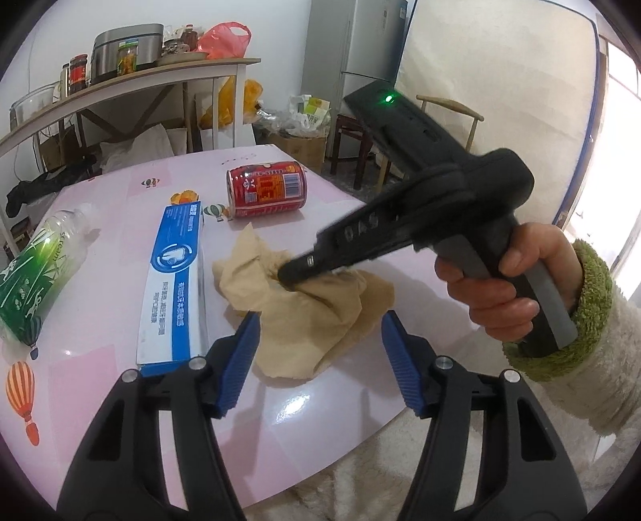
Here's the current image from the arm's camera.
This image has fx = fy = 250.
object width the red can located at <267, 188> = 2.4 inches
camera depth of the fridge located at <361, 52> = 52.2 inches
nearer to lens (the blue-white box located at <176, 277> / the chair located at <451, 105>) = the blue-white box
farther from viewpoint the red can located at <267, 188> vs the crumpled tan paper located at <305, 317> = the red can
